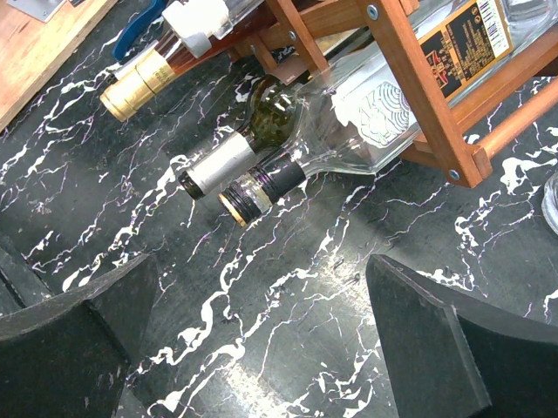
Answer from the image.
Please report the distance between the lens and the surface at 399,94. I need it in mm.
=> About 235 millimetres.
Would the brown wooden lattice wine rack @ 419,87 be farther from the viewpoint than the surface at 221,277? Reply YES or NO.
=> NO
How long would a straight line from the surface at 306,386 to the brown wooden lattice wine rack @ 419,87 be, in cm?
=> Somewhere around 27.2 centimetres.
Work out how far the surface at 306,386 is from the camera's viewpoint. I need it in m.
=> Looks like 0.344 metres.
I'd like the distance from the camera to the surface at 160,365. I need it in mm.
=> The surface at 160,365 sits about 370 millimetres away.
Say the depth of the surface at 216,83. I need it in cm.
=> The surface at 216,83 sits about 47.4 centimetres away.
